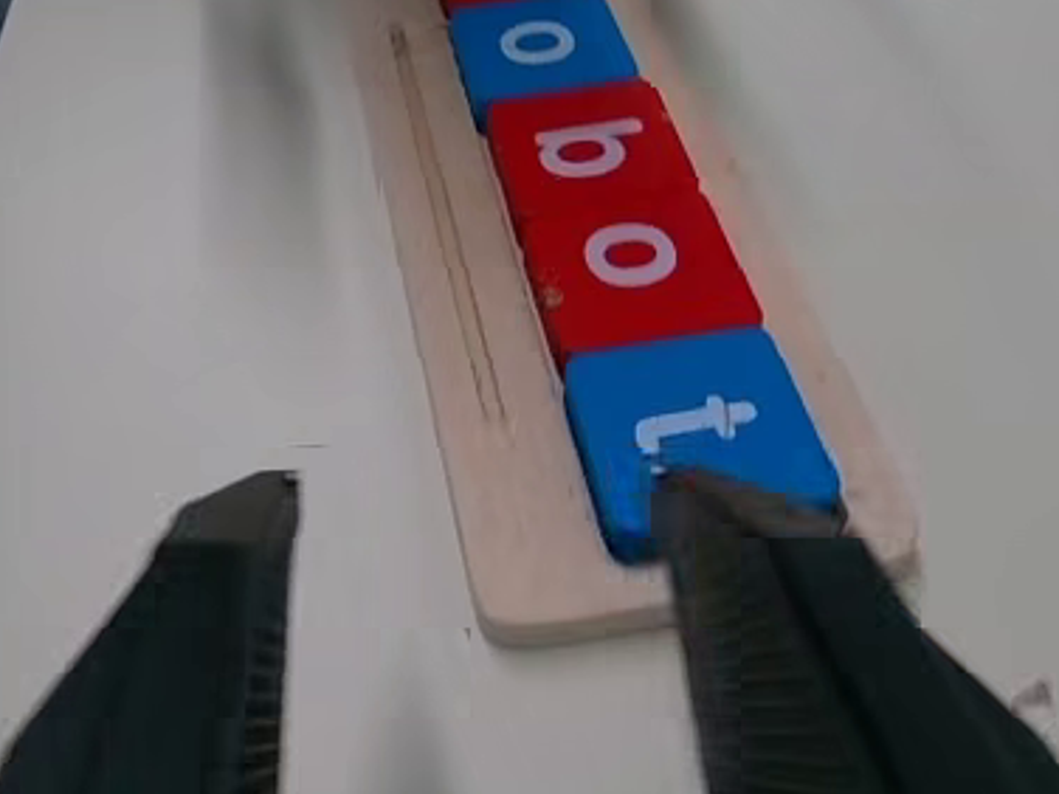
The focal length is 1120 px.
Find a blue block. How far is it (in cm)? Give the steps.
Pixel: (708, 401)
Endpoints: (583, 465), (802, 402)
Apparent size = sqrt((802 - 583)**2 + (465 - 402)**2) = 228 px
True size ~ 3.0 cm
Distance = focal length * true size / apparent size = 1120 * 3.0 / 228 = 14.7 cm
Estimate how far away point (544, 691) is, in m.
0.141
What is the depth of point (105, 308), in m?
0.192
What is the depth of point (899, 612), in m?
0.070
